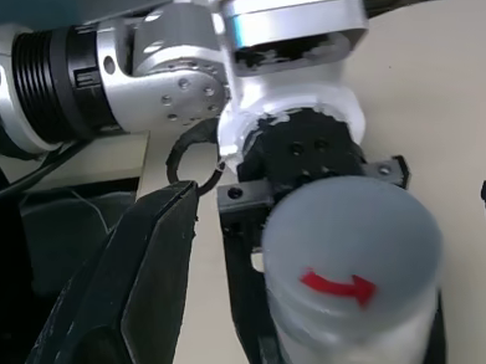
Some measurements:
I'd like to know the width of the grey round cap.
4.5 cm

